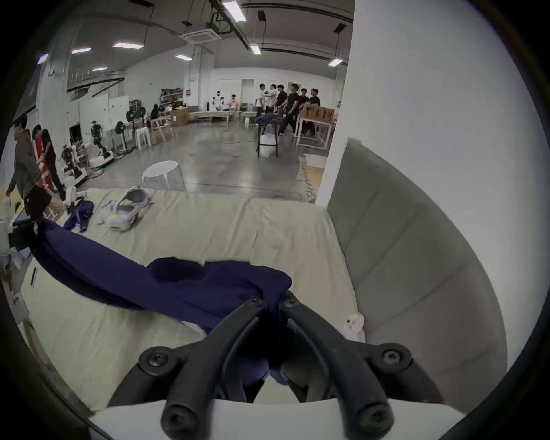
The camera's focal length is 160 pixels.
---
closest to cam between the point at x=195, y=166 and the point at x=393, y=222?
The point at x=393, y=222, it seems.

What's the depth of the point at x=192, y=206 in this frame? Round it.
Depth: 0.7 metres.

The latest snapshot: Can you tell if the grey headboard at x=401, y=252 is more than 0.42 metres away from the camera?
No.

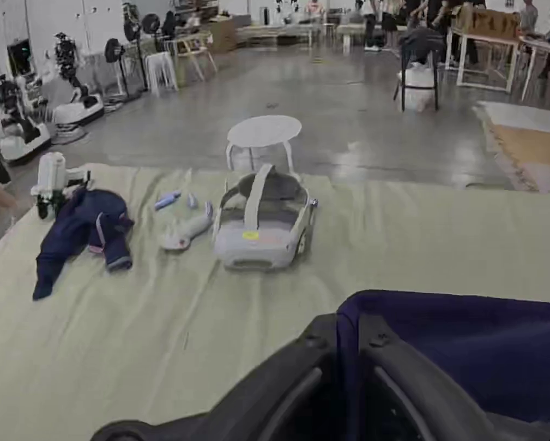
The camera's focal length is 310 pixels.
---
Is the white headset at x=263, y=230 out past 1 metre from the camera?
No.

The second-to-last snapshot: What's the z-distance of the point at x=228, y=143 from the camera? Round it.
Somewhere near 3.3 metres.

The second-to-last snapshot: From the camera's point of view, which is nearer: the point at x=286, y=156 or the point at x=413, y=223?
The nearer one is the point at x=413, y=223.

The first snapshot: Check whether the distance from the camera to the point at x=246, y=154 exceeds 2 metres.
Yes.

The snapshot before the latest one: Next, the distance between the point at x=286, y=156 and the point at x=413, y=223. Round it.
That's roughly 2.9 metres.

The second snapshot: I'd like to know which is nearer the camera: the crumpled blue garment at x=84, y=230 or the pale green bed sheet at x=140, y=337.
That's the pale green bed sheet.

